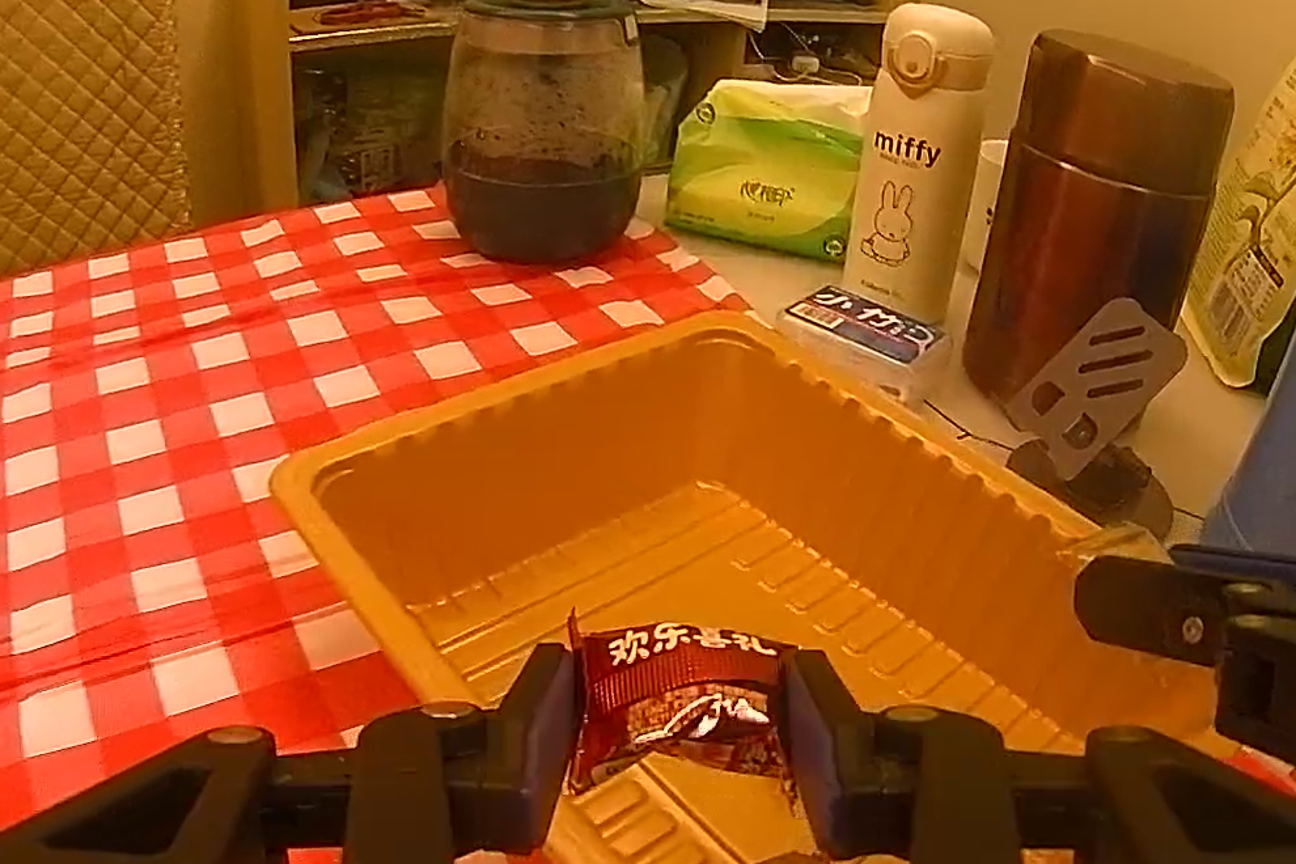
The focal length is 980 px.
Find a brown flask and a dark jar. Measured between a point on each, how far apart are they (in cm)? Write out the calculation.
Brown flask: pixel (1096, 207), depth ≈ 43.3 cm
Dark jar: pixel (547, 127), depth ≈ 54.1 cm
Offset in the image plane ≈ 28.5 cm
Depth offset = 54.1 − 43.3 = 10.8 cm
Straight-line distance = √(offset in the image plane² + depth offset²) = √(28.5² + 10.8²) = 30.5 cm
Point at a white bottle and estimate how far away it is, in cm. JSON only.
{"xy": [914, 153], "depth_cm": 51.3}
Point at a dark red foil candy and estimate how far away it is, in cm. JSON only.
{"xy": [676, 712], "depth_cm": 14.3}
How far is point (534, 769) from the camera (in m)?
0.104
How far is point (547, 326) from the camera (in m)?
0.529
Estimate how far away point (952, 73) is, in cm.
48.5
